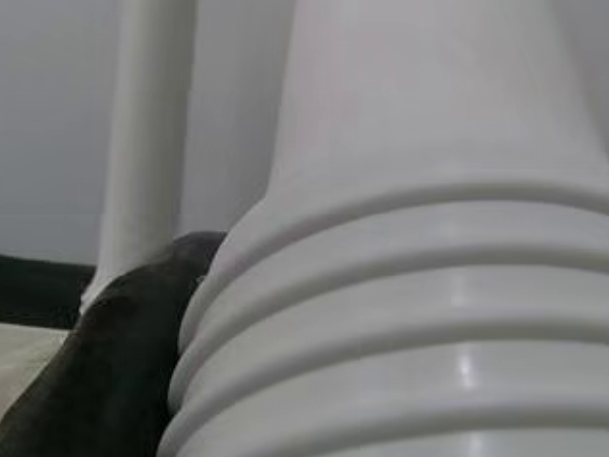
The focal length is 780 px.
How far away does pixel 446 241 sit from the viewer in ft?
0.187

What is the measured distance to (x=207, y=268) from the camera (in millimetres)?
80

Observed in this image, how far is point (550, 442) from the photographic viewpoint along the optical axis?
5.5 centimetres

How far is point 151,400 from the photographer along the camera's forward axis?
6.8 centimetres

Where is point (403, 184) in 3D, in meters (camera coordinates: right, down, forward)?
(0.008, -0.004, 0.060)

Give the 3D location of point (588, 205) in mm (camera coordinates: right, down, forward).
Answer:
(23, -2, 62)

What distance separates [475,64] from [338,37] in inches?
0.60

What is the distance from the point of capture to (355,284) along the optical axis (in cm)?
5.9

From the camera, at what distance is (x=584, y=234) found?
0.059m

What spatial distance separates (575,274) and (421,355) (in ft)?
0.044

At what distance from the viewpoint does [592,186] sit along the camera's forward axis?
6.1 centimetres

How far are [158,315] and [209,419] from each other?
1.5cm

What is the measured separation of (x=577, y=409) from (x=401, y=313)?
1.4cm

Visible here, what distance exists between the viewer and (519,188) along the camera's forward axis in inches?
2.36
